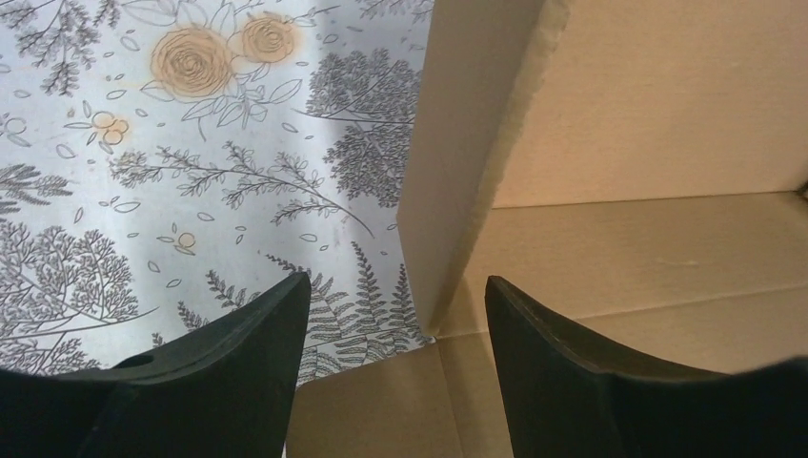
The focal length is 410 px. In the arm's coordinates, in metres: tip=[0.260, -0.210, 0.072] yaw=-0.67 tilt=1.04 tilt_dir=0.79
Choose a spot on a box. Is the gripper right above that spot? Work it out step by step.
Box: at (607, 167)
Going straight down, the gripper lands at: (376, 288)
Error right in the image ≈ 0.103 m
Error up in the image ≈ 0.057 m
Image right, in the arm's axes = (cos(yaw), sin(yaw)) = (cos(-0.67), sin(-0.67)) = (0.784, -0.621)
Image up, in the arm's axes = (-sin(yaw), cos(yaw)) = (0.621, 0.784)
Move = error right × image right + error up × image up = 0.103 × (0.784, -0.621) + 0.057 × (0.621, 0.784) = (0.116, -0.019) m
Goal = tip + move = (0.260, -0.210) + (0.116, -0.019) = (0.376, -0.229) m
Length of the move = √(0.116² + (-0.019)²) = 0.118 m
Lined up (within 0.02 m)? 0.118 ≥ 0.02, so no
